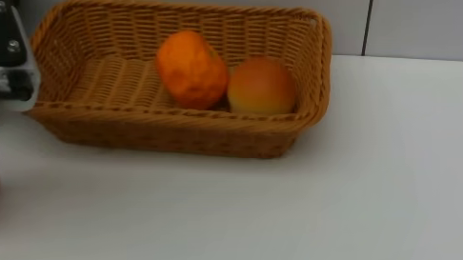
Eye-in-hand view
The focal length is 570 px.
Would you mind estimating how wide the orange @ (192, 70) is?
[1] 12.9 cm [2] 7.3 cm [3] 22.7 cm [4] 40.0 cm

[2] 7.3 cm

